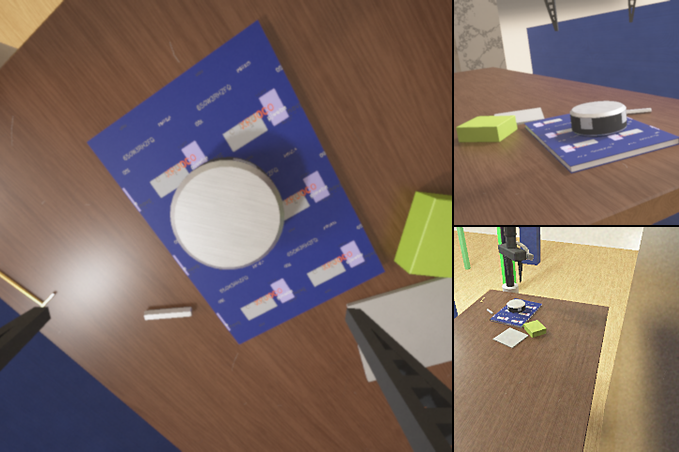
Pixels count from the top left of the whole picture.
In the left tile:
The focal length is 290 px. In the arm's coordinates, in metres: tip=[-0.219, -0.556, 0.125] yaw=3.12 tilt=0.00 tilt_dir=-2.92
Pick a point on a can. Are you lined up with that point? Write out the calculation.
Can: at (227, 213)
Where the gripper would land: (220, 215)
Offset right in the picture ≈ 0.005 m
Offset up in the picture ≈ 0.001 m
Picture right, in the arm's axes = (cos(yaw), sin(yaw)) = (cos(3.12), sin(3.12)) = (-1.000, 0.022)
Picture up, in the arm's axes = (-sin(yaw), cos(yaw)) = (-0.022, -1.000)
Move = offset right · picture right + offset up · picture up = 0.005 · (-1.000, 0.022) + 0.001 · (-0.022, -1.000) = (-0.005, -0.001) m
Target = tip + move = (-0.219, -0.556) + (-0.005, -0.001) = (-0.224, -0.557) m
Length of the move = √((-0.005)² + (-0.001)²) = 0.005 m
Lined up (within 0.02 m)? 0.005 < 0.02, so yes
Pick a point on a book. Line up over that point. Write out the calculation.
Book: at (266, 134)
Where the gripper would land: (220, 215)
Offset right in the picture ≈ 0.035 m
Offset up in the picture ≈ 0.056 m
Picture right, in the arm's axes = (cos(yaw), sin(yaw)) = (cos(3.12), sin(3.12)) = (-1.000, 0.022)
Picture up, in the arm's axes = (-sin(yaw), cos(yaw)) = (-0.022, -1.000)
Move = offset right · picture right + offset up · picture up = 0.035 · (-1.000, 0.022) + 0.056 · (-0.022, -1.000) = (-0.036, -0.055) m
Target = tip + move = (-0.219, -0.556) + (-0.036, -0.055) = (-0.255, -0.611) m
Length of the move = √((-0.036)² + (-0.055)²) = 0.066 m
Already lined up (within 0.02 m)? 0.066 ≥ 0.02, so no
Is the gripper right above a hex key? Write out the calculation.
Hex key: at (24, 290)
Where the gripper would land: (220, 215)
Offset right in the picture ≈ -0.195 m
Offset up in the picture ≈ -0.090 m
Picture right, in the arm's axes = (cos(yaw), sin(yaw)) = (cos(3.12), sin(3.12)) = (-1.000, 0.022)
Picture up, in the arm's axes = (-sin(yaw), cos(yaw)) = (-0.022, -1.000)
Move = offset right · picture right + offset up · picture up = -0.195 · (-1.000, 0.022) + (-0.090) · (-0.022, -1.000) = (0.197, 0.086) m
Target = tip + move = (-0.219, -0.556) + (0.197, 0.086) = (-0.022, -0.470) m
Length of the move = √(0.197² + 0.086²) = 0.215 m
Lined up (within 0.02 m)? 0.215 ≥ 0.02, so no
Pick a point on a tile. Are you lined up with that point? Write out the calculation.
Tile: at (418, 320)
Where the gripper would land: (220, 215)
Offset right in the picture ≈ 0.193 m
Offset up in the picture ≈ -0.120 m
Picture right, in the arm's axes = (cos(yaw), sin(yaw)) = (cos(3.12), sin(3.12)) = (-1.000, 0.022)
Picture up, in the arm's axes = (-sin(yaw), cos(yaw)) = (-0.022, -1.000)
Move = offset right · picture right + offset up · picture up = 0.193 · (-1.000, 0.022) + (-0.120) · (-0.022, -1.000) = (-0.190, 0.124) m
Target = tip + move = (-0.219, -0.556) + (-0.190, 0.124) = (-0.409, -0.432) m
Length of the move = √((-0.190)² + 0.124²) = 0.227 m
Lined up (within 0.02 m)? 0.227 ≥ 0.02, so no
